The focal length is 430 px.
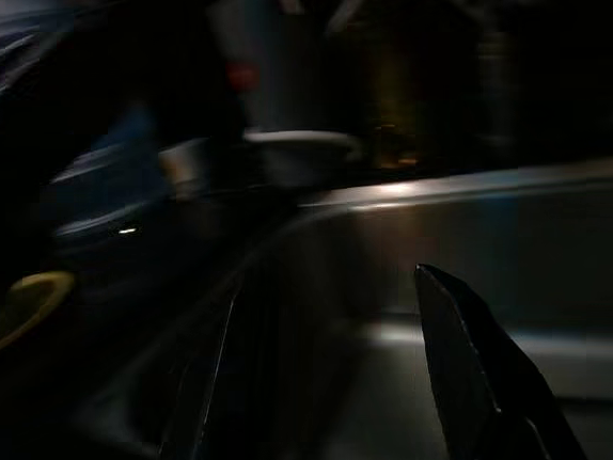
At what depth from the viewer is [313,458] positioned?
455 mm

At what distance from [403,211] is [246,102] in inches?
9.29

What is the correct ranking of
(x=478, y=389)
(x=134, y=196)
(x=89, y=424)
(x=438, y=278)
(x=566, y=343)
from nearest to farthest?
(x=478, y=389), (x=438, y=278), (x=89, y=424), (x=566, y=343), (x=134, y=196)

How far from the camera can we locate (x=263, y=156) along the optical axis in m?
0.57

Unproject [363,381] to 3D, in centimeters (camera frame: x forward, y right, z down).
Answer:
(51.8, 6.7, 17.7)

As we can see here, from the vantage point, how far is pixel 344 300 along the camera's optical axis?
557 mm

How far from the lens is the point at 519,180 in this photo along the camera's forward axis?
425 millimetres

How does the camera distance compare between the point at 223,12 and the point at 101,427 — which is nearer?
the point at 101,427

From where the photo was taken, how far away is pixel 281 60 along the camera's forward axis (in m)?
0.49

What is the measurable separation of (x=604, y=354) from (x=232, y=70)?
0.51 metres

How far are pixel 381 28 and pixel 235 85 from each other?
189mm

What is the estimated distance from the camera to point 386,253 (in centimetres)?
52.1

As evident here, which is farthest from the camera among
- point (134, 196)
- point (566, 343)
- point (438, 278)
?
point (134, 196)

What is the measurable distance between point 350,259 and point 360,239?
0.097 ft

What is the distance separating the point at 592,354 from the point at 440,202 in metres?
0.22

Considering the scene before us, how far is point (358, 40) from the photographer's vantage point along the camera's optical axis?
46.2cm

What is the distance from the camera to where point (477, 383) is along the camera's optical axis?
72mm

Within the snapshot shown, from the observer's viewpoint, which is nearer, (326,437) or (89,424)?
(89,424)

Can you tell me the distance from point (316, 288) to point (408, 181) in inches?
6.76

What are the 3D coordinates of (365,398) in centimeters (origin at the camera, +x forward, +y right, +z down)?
(49.7, 6.7, 18.9)

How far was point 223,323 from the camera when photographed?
0.08 m

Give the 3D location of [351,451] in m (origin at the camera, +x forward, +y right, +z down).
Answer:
(0.448, 0.046, 0.224)

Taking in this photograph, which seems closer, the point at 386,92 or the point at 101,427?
the point at 101,427
